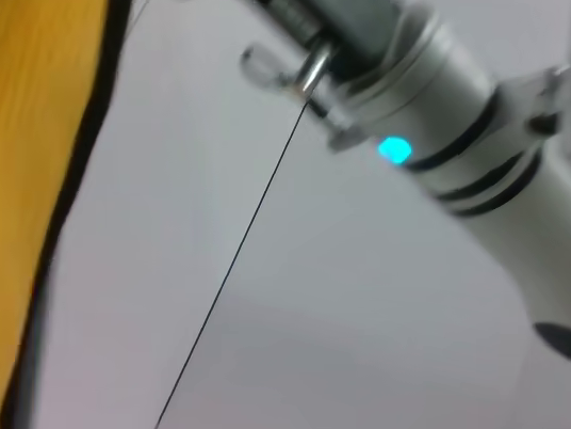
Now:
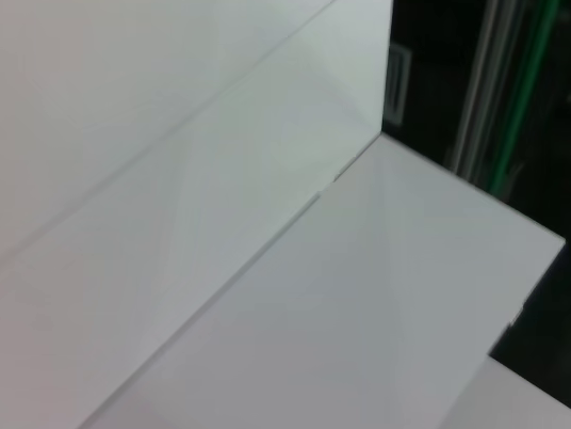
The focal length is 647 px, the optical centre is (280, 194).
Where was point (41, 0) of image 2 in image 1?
out of view
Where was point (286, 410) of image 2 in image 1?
[393, 261]
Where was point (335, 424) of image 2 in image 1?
[451, 257]
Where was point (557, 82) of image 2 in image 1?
out of view
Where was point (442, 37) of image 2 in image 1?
out of view
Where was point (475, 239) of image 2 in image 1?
[538, 9]
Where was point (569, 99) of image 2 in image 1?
out of view
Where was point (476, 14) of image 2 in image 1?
out of view
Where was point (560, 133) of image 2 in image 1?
out of view
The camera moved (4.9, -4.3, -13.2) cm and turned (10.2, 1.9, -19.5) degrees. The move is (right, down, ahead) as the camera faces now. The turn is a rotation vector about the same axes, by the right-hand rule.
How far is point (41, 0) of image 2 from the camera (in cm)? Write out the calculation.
In image 1: out of view, so can't triangulate
Depth ≈ 55.3 cm
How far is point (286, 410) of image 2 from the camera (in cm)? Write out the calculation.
In image 1: (393, 261)
Lens distortion: small
With the camera's turn undone = (393, 261) rotated by (-10.2, -1.9, 19.5) degrees = (326, 410)
Disparity in x = 326 - 286 = 40 px
Pixels from centre = 326 - 280 = 46 px
Depth = (focal length · move right - pixels from centre · move ahead) / disparity = (647 · 4.9 - 46 · (-13.2)) / 40 = (3170.3 - (-607.2)) / 40 = 3777.5 / 40 = 94.4 cm
